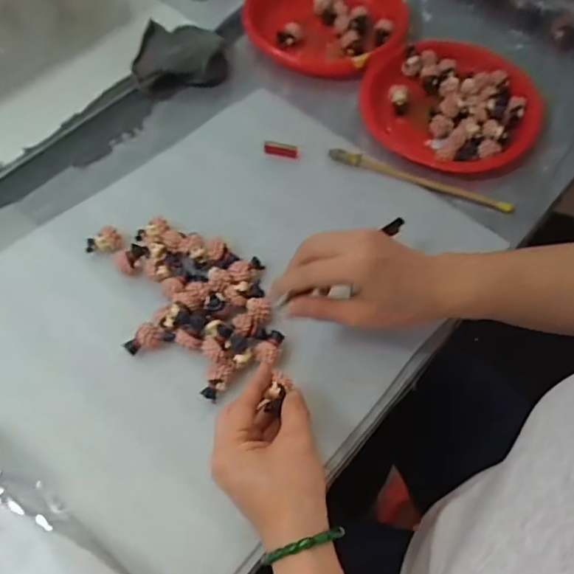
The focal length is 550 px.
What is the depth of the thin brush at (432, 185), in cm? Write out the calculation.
Opposite edges: (328, 151), (514, 208)
True size across the line of sight ≈ 18.6 cm
Size in pixels = √((514 − 328)² + (208 − 151)²) = 195 px
Depth = focal length × true size ÷ size in pixels = 550 × 18.6 ÷ 195 = 52.5 cm
